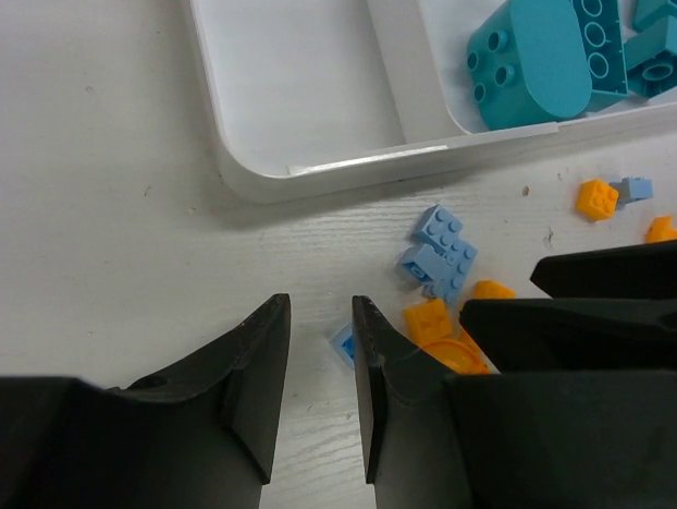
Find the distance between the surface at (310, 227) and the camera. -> About 18.5cm.
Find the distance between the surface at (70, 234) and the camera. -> About 15.9cm.
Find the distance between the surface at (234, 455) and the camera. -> About 7.9cm.
